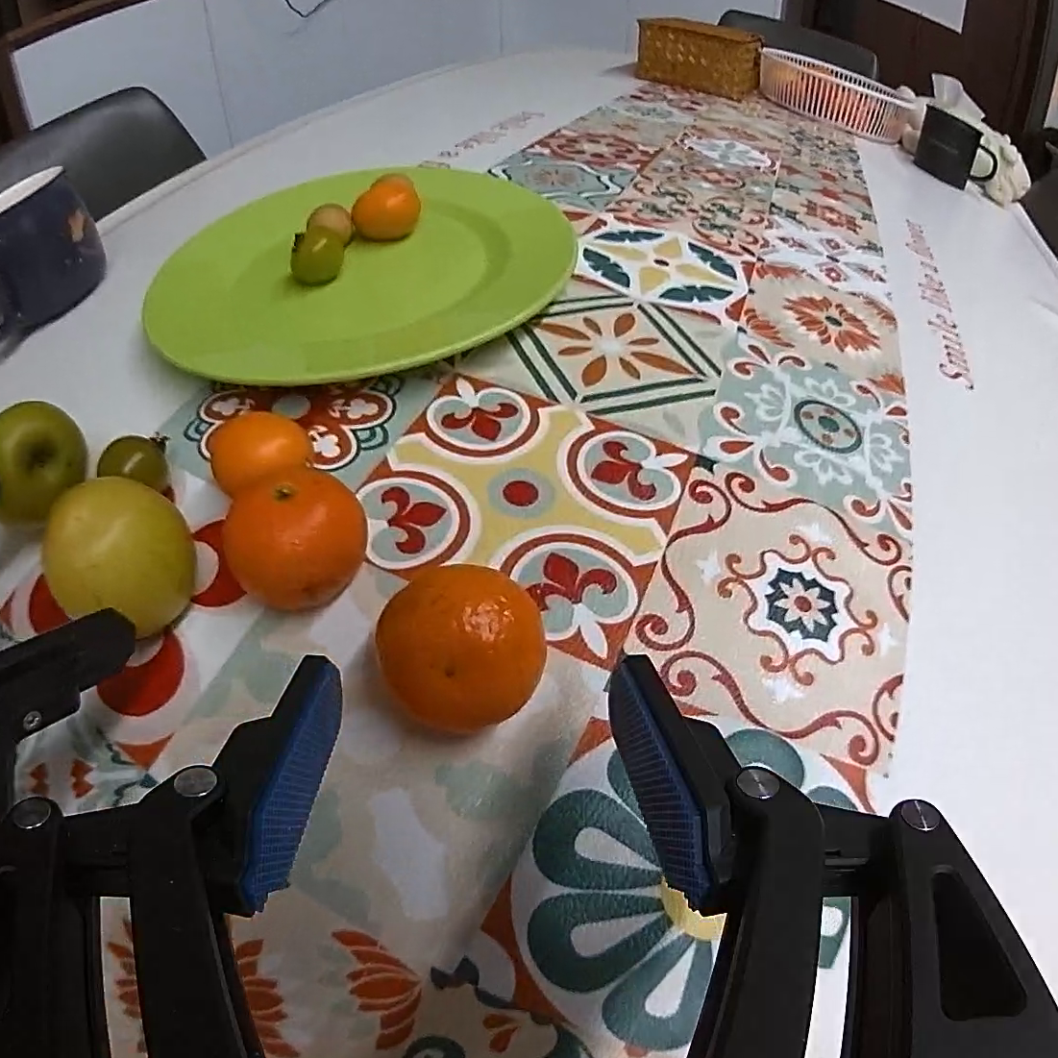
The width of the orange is 39 millimetres.
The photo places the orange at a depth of 126 millimetres.
